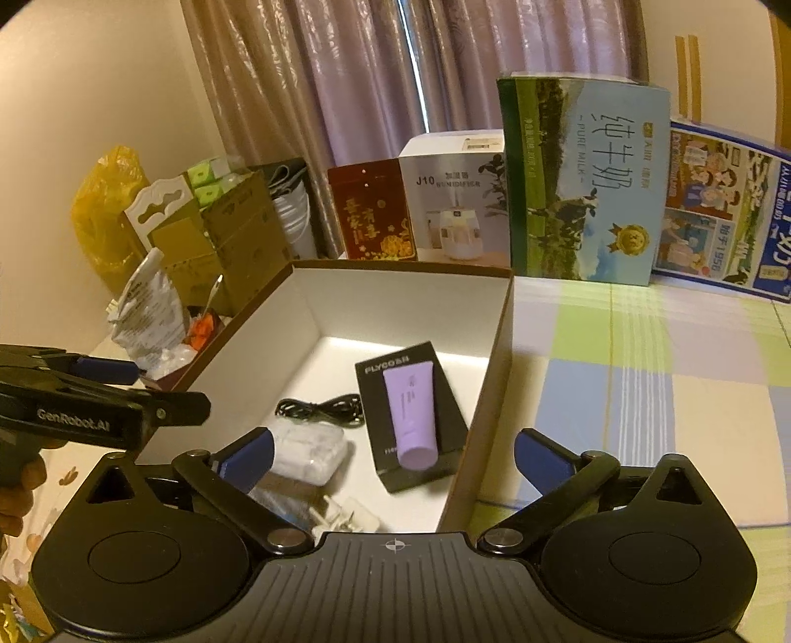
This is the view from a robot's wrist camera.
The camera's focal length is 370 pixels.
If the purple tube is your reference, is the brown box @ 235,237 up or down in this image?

up

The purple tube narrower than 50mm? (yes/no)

yes

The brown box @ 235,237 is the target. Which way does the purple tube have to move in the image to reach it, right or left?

left

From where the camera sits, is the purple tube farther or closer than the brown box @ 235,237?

closer

